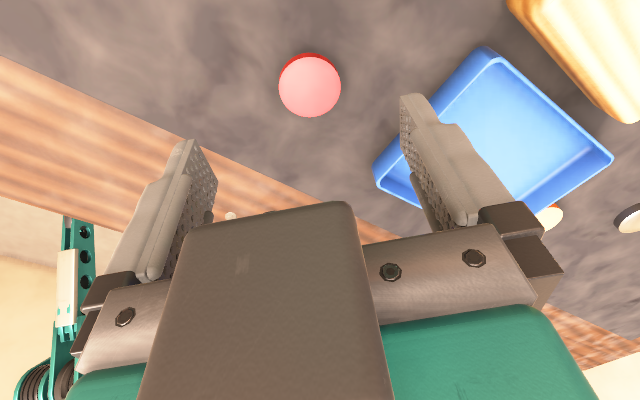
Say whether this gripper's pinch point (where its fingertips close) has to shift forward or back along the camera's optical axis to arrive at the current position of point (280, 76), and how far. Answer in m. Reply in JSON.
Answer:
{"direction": "forward", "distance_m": 0.056}

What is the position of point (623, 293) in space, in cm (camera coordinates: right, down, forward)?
(45.3, 14.0, 47.7)

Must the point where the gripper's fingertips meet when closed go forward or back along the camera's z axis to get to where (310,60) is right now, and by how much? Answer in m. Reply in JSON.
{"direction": "forward", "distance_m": 0.047}

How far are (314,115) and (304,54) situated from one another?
0.135 feet

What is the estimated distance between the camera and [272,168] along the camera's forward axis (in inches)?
10.62

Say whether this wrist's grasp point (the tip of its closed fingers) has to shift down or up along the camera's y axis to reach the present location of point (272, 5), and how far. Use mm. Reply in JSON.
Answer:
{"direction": "up", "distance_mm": 87}

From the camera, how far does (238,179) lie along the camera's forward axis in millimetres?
282

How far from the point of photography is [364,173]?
28.1cm

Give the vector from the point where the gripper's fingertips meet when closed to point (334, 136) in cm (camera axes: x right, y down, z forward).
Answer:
(2.0, -2.2, 9.7)

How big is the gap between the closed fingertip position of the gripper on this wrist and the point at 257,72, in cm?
8.8

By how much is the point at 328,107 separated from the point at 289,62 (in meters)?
0.040

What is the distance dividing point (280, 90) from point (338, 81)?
0.039 m

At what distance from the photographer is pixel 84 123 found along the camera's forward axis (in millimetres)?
236

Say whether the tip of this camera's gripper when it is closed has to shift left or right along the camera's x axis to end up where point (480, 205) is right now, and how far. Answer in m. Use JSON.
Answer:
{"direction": "right", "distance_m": 0.054}

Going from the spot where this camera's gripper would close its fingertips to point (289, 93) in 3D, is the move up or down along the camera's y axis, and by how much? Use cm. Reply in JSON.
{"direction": "up", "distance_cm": 4.4}

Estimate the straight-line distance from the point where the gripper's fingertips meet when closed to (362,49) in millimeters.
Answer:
96

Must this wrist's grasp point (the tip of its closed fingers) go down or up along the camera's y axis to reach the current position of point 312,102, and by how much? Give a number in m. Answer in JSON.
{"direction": "up", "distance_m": 0.039}

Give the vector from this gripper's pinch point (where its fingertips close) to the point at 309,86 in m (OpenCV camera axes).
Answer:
(0.002, -0.048, 0.058)

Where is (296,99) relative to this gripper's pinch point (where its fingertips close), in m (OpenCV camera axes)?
(-0.007, -0.041, 0.063)

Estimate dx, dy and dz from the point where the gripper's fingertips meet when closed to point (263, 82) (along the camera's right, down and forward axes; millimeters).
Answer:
(-30, -52, 64)
